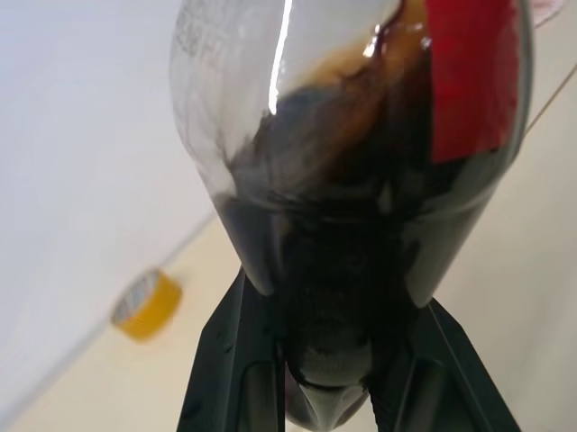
Operator: what is distance of the spot at pixel column 192, row 378 to the camera
Report lengths in cm. No need to be exact. Answer in JSON.
Robot: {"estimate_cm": 6}
Operator: Estimate how far from the lens the spot at pixel column 196, row 235 is. Report lengths in cm. No need to be exact. Answer in JSON.
Robot: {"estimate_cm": 52}
Operator: Find the distance between the spot at pixel column 569, row 94 and the camera. Report lengths in cm. No need to be exact. Answer in JSON.
Robot: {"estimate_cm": 30}
Operator: The spot at pixel column 313, row 380 is how far from the camera in cm? No need to be exact. Answer in JSON.
Robot: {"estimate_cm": 7}
Operator: How far away does the spot at pixel column 54, row 380 sit from the point where this was shot in cm? No need to be exact. Answer in JSON.
Robot: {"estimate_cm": 45}
Operator: Report the depth value at the spot at pixel column 240, row 333. Report lengths in cm. No need to be exact. Answer in JSON.
Robot: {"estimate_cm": 6}
Operator: What's the range from the camera to the spot at pixel column 302, row 373 in cm? No need to be exact. Answer in JSON.
Robot: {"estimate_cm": 7}
